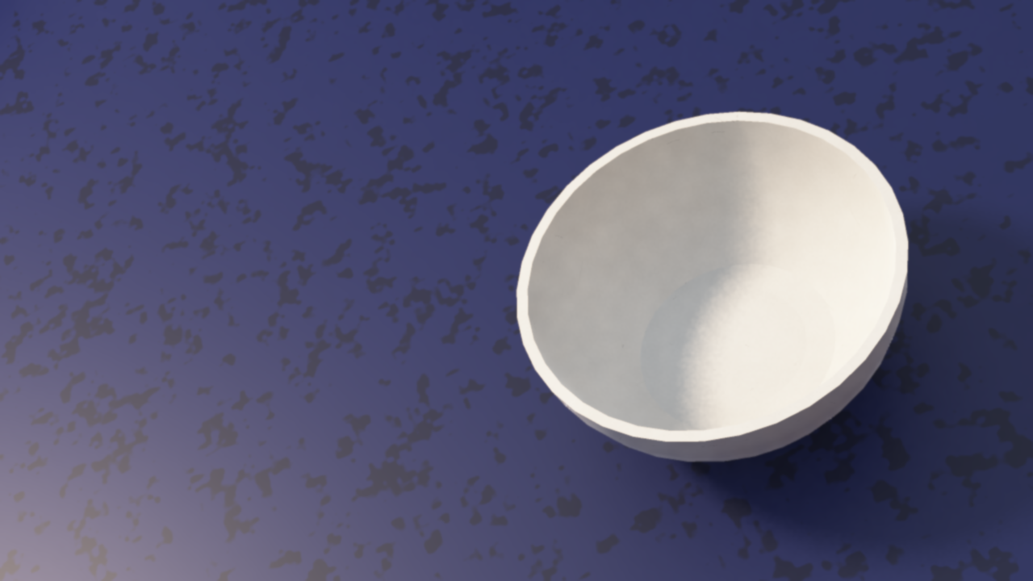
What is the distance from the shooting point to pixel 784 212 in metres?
0.471

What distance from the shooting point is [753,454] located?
419 millimetres

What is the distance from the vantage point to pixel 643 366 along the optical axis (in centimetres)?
47.1

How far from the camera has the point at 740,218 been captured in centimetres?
47.8

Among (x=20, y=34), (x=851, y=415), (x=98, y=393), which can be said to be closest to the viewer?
(x=851, y=415)

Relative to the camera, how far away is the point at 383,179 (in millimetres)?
551

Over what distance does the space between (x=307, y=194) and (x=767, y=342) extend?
0.579 feet

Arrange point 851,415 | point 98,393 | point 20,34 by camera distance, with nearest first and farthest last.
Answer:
point 851,415 → point 98,393 → point 20,34

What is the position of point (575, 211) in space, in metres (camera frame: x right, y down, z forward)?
(0.017, -0.022, 0.466)

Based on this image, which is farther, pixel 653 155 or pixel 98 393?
pixel 98 393

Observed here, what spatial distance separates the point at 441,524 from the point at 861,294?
0.439 feet

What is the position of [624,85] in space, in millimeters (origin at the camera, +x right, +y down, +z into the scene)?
(35, -67, 541)

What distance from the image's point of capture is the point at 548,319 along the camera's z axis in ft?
1.498

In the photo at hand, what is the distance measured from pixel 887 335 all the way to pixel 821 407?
0.025m

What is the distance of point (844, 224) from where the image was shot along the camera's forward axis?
17.99 inches

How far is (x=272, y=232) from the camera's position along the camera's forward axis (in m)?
0.553

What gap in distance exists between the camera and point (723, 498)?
44.5 centimetres

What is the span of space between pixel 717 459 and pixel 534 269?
76mm

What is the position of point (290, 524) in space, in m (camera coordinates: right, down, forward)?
(-0.066, 0.069, 0.484)

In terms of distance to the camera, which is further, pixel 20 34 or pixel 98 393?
pixel 20 34

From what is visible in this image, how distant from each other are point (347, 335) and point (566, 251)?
8.8 cm

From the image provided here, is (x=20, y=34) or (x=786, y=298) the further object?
(x=20, y=34)

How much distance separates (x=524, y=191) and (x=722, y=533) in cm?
14.2
